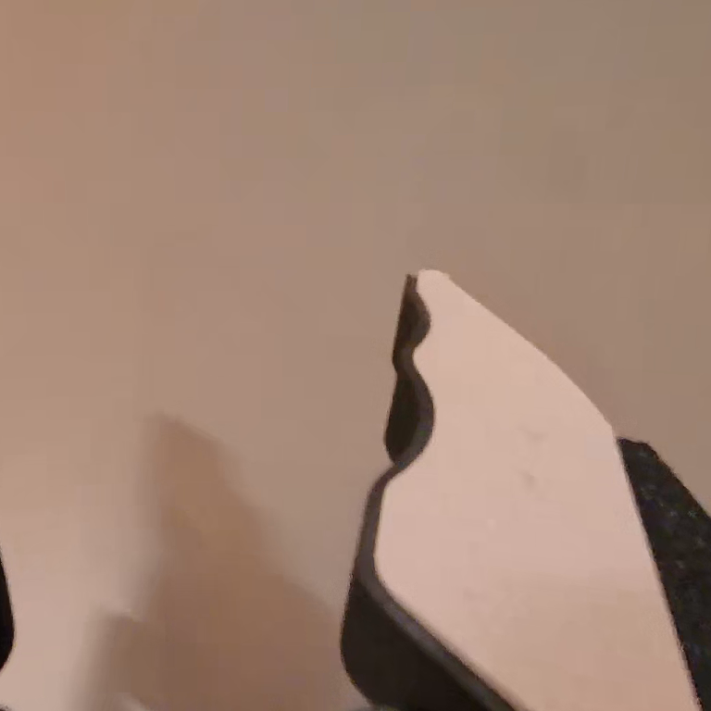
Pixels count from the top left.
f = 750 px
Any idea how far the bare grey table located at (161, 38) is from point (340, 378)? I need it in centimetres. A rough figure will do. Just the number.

15

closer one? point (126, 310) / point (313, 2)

point (126, 310)

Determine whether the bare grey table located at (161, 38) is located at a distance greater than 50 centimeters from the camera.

no

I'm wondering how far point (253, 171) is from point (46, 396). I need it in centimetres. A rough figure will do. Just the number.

10

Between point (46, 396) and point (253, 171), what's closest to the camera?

point (46, 396)

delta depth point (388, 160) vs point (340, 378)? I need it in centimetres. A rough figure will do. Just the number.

3

